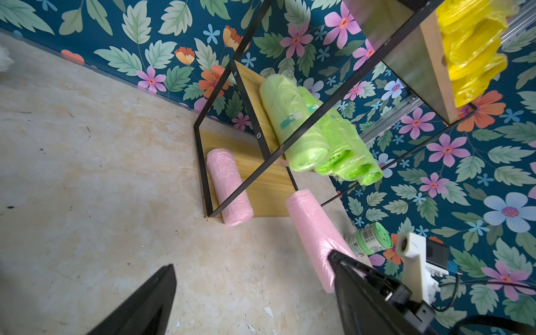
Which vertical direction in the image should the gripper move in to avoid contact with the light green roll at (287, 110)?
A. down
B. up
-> A
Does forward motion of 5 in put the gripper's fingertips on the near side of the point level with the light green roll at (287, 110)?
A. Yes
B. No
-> A
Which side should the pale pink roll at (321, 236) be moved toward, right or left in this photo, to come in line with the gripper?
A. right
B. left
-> B
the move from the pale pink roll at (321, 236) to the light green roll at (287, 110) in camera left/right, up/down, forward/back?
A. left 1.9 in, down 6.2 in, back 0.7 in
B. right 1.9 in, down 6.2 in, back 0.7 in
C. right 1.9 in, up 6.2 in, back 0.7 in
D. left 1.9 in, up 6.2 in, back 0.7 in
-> D
